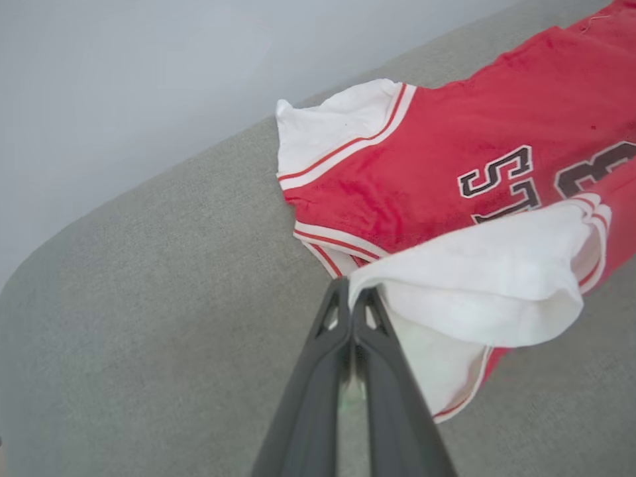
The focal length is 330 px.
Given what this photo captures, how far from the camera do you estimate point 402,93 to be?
32.5 centimetres

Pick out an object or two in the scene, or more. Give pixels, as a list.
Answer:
- garment (484, 277)

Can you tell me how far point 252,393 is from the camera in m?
0.26

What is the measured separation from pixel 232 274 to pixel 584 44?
1.381ft

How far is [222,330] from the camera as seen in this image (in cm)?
28.8

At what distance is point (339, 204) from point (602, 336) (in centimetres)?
22.6

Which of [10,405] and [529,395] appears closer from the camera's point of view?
[529,395]

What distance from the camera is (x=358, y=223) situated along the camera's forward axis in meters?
0.28

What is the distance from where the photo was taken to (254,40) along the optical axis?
0.38m

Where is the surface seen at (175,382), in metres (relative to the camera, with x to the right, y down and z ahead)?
(-0.117, 0.119, 0.284)

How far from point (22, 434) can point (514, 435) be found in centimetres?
41.7

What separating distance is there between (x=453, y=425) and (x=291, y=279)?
16.3 cm

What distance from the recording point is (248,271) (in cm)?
29.9

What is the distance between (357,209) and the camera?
0.29 m

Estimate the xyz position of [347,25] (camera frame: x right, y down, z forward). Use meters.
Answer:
(0.036, -0.268, 0.394)

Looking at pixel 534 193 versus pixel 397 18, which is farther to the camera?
pixel 397 18

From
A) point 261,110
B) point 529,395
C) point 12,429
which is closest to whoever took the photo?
point 529,395

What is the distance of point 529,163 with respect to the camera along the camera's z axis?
0.831 feet
